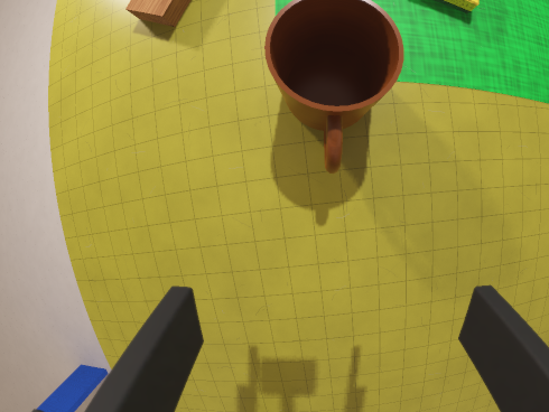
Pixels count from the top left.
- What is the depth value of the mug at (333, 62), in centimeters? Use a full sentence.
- The estimated depth of the mug at (333, 62) from the camera is 24.3 centimeters.
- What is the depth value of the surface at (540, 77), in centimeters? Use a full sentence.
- The estimated depth of the surface at (540, 77) from the camera is 21.0 centimeters.
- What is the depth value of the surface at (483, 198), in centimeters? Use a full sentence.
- The estimated depth of the surface at (483, 198) from the camera is 24.3 centimeters.
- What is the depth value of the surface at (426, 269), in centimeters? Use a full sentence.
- The estimated depth of the surface at (426, 269) from the camera is 26.1 centimeters.
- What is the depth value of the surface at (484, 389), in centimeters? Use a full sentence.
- The estimated depth of the surface at (484, 389) from the camera is 27.0 centimeters.
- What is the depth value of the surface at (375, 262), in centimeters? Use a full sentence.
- The estimated depth of the surface at (375, 262) from the camera is 26.8 centimeters.
